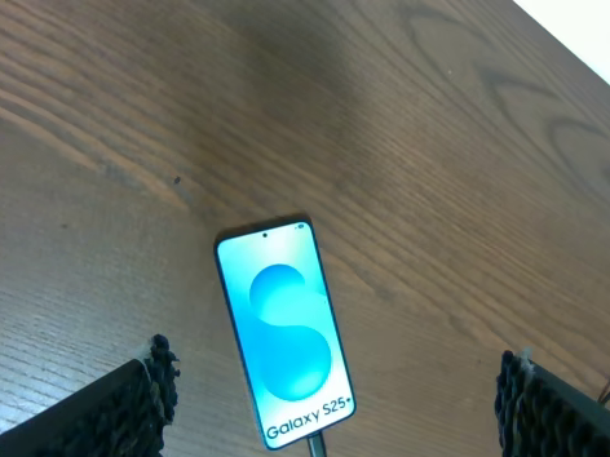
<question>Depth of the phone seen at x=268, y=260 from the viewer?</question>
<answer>Approximately 30.3 centimetres.</answer>
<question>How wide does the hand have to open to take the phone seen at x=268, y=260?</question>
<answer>Around 7.3 centimetres across.</answer>
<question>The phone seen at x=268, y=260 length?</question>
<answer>It's 15.6 centimetres long.</answer>
